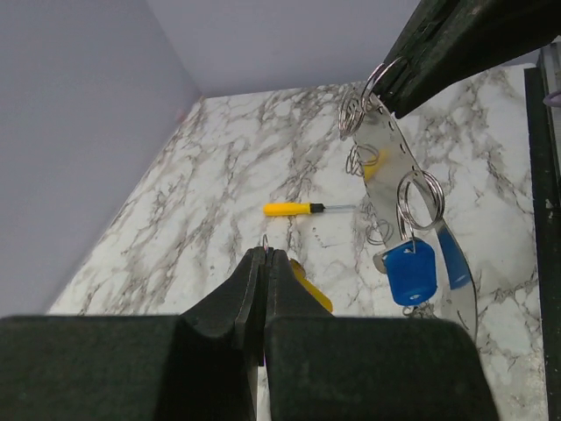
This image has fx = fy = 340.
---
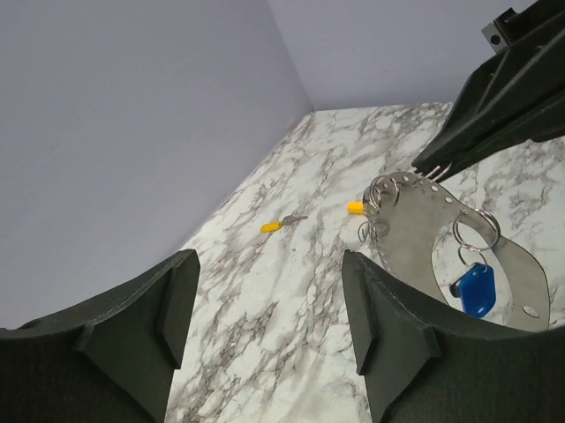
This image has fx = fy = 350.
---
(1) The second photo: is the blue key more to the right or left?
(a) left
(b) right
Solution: (b)
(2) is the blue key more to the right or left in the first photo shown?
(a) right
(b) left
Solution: (a)
